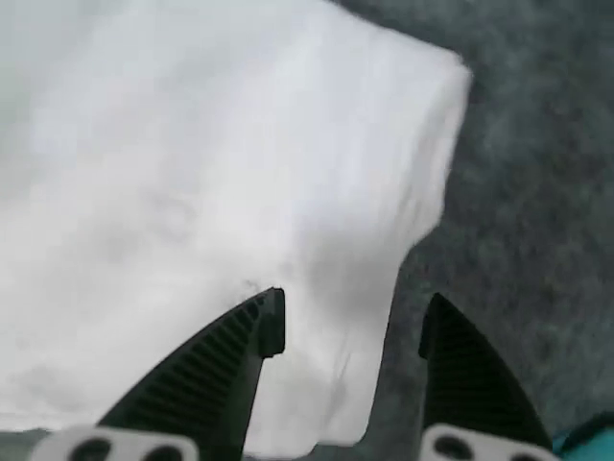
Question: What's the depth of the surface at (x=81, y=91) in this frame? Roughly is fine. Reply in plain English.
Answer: The estimated depth of the surface at (x=81, y=91) from the camera is 13cm.

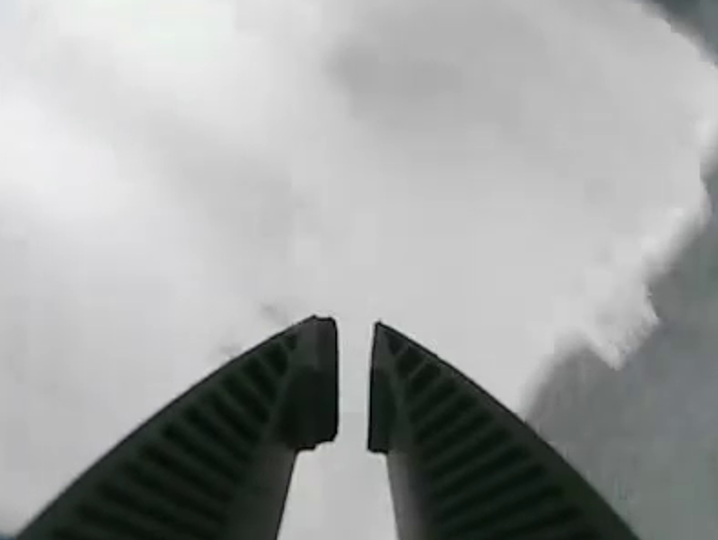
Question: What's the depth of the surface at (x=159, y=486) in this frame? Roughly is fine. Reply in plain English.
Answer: The estimated depth of the surface at (x=159, y=486) from the camera is 10cm.

